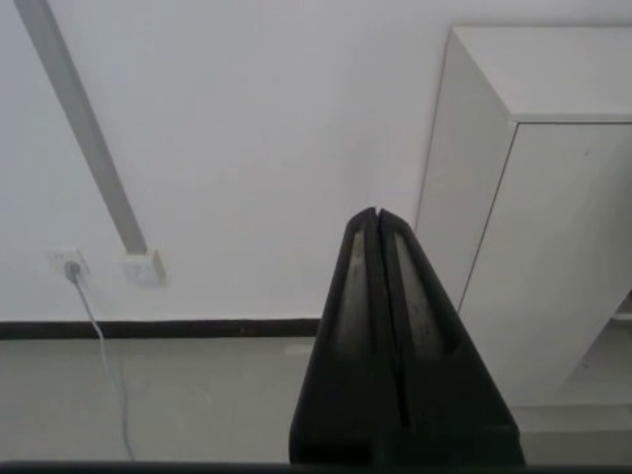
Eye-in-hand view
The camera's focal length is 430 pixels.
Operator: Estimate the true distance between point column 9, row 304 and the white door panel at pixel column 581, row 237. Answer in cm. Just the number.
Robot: 105
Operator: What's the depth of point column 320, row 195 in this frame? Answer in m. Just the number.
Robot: 0.72
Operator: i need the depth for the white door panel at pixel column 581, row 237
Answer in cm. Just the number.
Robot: 45
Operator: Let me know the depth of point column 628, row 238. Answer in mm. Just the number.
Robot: 459
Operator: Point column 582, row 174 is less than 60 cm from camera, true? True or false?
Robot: True.
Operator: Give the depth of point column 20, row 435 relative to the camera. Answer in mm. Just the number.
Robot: 870
